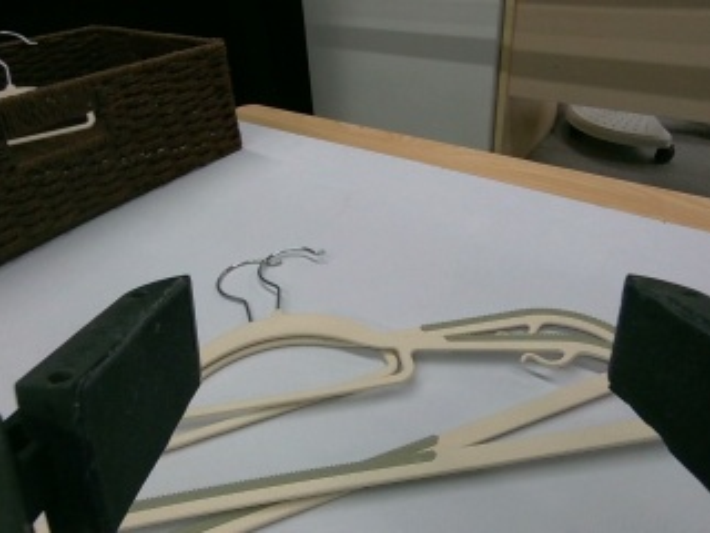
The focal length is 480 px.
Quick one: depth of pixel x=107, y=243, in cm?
42.3 cm

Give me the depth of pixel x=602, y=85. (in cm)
129.4 cm

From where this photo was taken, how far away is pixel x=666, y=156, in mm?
1666 mm

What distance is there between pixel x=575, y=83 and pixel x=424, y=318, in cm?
128.9 cm

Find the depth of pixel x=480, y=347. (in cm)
28.7 cm

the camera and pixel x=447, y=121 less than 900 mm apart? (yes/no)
no

